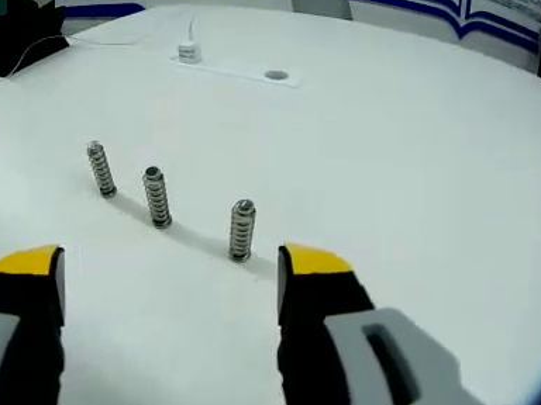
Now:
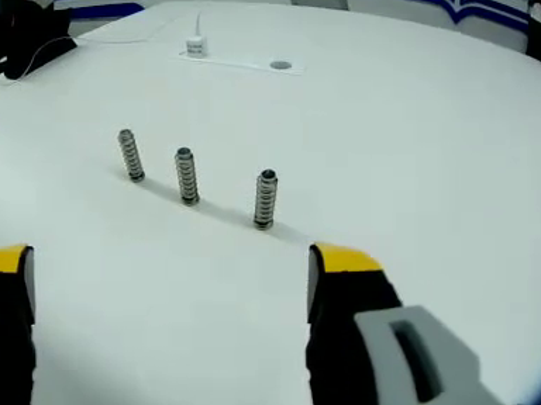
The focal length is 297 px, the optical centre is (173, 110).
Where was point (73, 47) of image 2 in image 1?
[65, 46]
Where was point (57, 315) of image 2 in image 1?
hidden
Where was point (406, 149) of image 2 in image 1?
[405, 175]
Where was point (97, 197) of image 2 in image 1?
[66, 211]
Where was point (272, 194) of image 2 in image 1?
[249, 227]
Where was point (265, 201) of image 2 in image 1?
[241, 234]
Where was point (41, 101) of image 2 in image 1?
[25, 102]
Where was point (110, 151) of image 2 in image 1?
[82, 162]
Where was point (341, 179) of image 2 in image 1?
[331, 207]
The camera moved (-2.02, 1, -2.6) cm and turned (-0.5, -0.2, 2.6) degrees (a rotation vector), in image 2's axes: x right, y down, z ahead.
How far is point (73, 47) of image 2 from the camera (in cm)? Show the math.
Match in image 1: (65, 46)
Lens distortion: too large to triangulate
Depth by eye ≈ 82.8 cm
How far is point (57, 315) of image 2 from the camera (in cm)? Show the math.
Match in image 1: hidden, so can't triangulate
Depth by eye ≈ 17.1 cm
